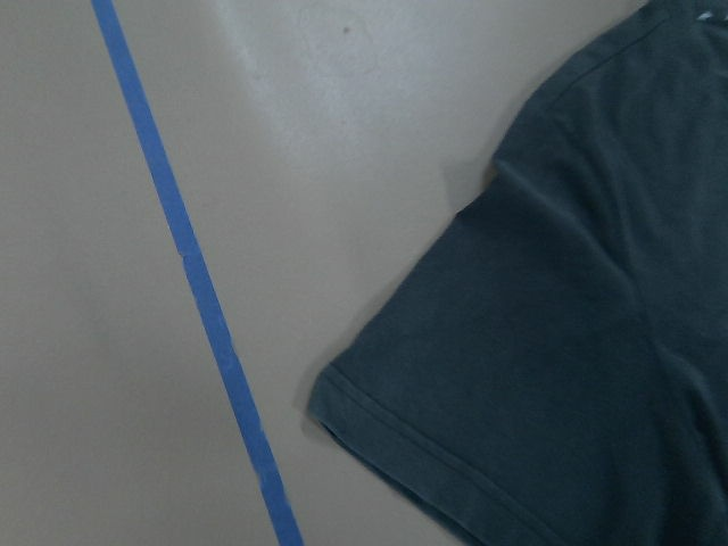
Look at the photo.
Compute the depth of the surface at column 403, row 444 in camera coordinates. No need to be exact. 25cm
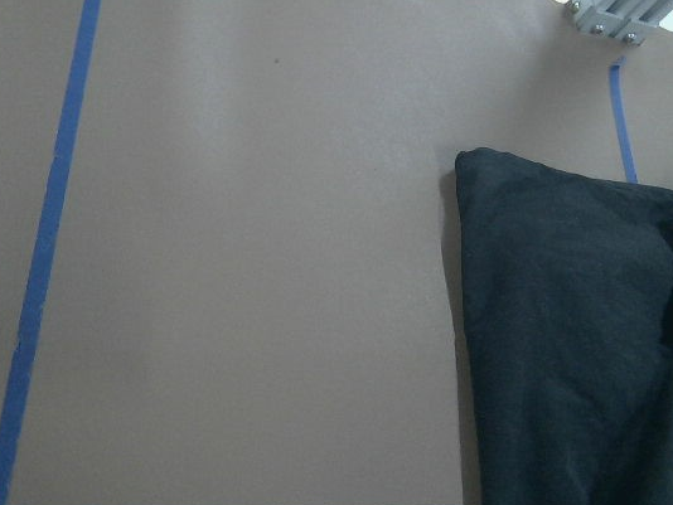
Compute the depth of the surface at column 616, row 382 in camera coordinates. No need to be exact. 37cm
